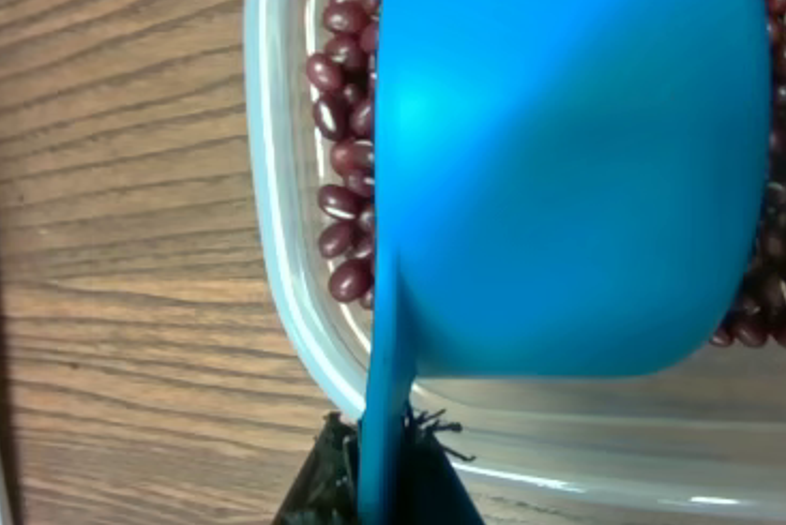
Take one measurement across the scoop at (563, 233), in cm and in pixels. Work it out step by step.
Physical size ≈ 4.7 cm
Opposite edges: (380, 224), (750, 243)
Apparent size = √((750 - 380)² + (243 - 224)²) = 370 px
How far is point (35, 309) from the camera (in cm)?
23.3
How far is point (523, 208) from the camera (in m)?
0.080
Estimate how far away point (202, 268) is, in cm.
21.0
